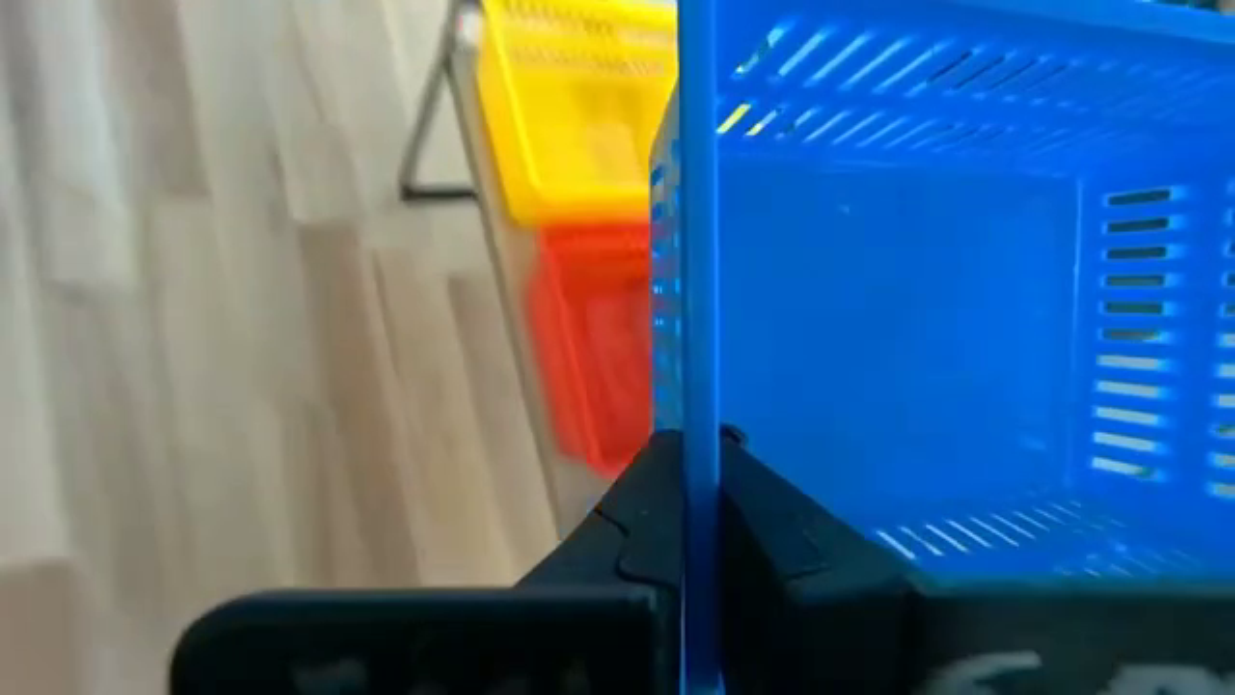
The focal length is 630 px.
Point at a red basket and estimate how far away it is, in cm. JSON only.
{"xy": [589, 311], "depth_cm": 34.2}
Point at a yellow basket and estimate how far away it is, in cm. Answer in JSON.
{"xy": [576, 55], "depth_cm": 35.8}
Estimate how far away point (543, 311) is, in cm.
29.6
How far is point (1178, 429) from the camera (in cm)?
19.9
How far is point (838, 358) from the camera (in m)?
0.195
